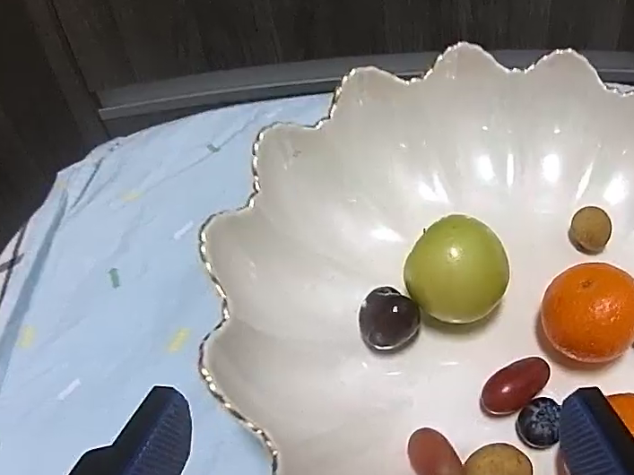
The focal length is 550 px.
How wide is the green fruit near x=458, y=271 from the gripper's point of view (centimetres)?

4.6

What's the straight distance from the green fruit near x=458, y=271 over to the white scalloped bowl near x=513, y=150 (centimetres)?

10.7

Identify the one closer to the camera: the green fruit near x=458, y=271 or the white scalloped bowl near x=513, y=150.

green fruit

